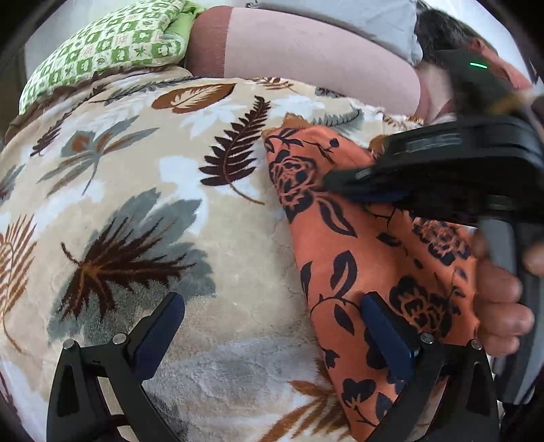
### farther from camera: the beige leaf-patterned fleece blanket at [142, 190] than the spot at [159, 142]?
no

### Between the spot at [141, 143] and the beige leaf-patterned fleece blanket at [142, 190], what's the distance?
Best guess: 8.5 centimetres.

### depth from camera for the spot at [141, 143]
Its depth is about 20.3 centimetres.

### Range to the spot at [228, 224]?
17.2 centimetres, roughly.

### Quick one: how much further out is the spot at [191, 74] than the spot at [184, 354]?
Approximately 25.6 centimetres.

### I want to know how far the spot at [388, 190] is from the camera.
It's 12.3 centimetres away.

